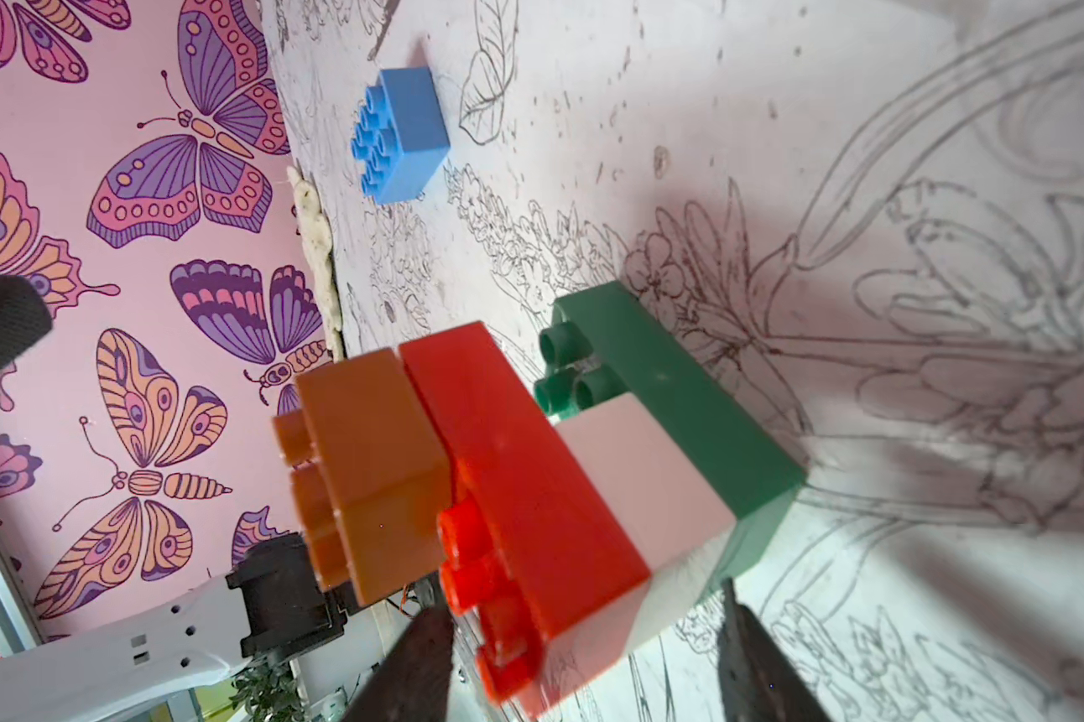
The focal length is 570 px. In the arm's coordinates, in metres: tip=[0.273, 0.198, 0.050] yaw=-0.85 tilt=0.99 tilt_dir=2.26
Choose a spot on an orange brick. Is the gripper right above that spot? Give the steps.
Orange brick: pixel (378, 452)
Going straight down, the gripper lands at: (584, 640)
Error right in the image ≈ -0.033 m
Error up in the image ≈ 0.024 m
Image right, in the arm's axes = (cos(yaw), sin(yaw)) = (cos(-0.85), sin(-0.85)) = (0.660, -0.751)
Image up, in the arm's axes = (-sin(yaw), cos(yaw)) = (0.751, 0.660)
Move = error right × image right + error up × image up = -0.033 × (0.660, -0.751) + 0.024 × (0.751, 0.660) = (-0.004, 0.041) m
Goal = tip + move = (0.273, 0.198) + (-0.004, 0.041) = (0.269, 0.239) m
Length of the move = √((-0.004)² + 0.041²) = 0.041 m
Lined up (within 0.02 m)? 0.041 ≥ 0.02, so no
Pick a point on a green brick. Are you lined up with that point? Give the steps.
Green brick: pixel (607, 347)
Going straight down, the gripper lands at: (584, 640)
Error right in the image ≈ -0.038 m, after correcting for the viewing angle (in raw pixels, the point is right of the landing spot)
Error up in the image ≈ 0.027 m
Image right, in the arm's axes = (cos(yaw), sin(yaw)) = (cos(-0.85), sin(-0.85)) = (0.660, -0.751)
Image up, in the arm's axes = (-sin(yaw), cos(yaw)) = (0.751, 0.660)
Move = error right × image right + error up × image up = -0.038 × (0.660, -0.751) + 0.027 × (0.751, 0.660) = (-0.005, 0.046) m
Goal = tip + move = (0.273, 0.198) + (-0.005, 0.046) = (0.268, 0.244) m
Length of the move = √((-0.005)² + 0.046²) = 0.046 m
Lined up (within 0.02 m)? 0.046 ≥ 0.02, so no
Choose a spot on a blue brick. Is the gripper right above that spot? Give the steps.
Blue brick: pixel (401, 137)
Going straight down, the gripper lands at: (584, 640)
Error right in the image ≈ -0.167 m
Error up in the image ≈ 0.052 m
Image right, in the arm's axes = (cos(yaw), sin(yaw)) = (cos(-0.85), sin(-0.85)) = (0.660, -0.751)
Image up, in the arm's axes = (-sin(yaw), cos(yaw)) = (0.751, 0.660)
Move = error right × image right + error up × image up = -0.167 × (0.660, -0.751) + 0.052 × (0.751, 0.660) = (-0.071, 0.160) m
Goal = tip + move = (0.273, 0.198) + (-0.071, 0.160) = (0.202, 0.358) m
Length of the move = √((-0.071)² + 0.160²) = 0.175 m
Lined up (within 0.02 m)? 0.175 ≥ 0.02, so no
